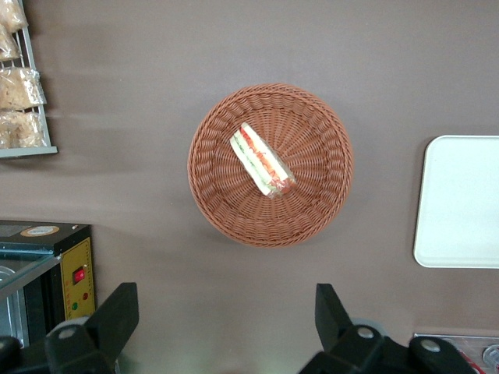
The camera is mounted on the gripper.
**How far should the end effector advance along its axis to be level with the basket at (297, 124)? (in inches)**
16.6 in.

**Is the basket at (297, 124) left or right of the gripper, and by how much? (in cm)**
10.0 cm right, more or less.

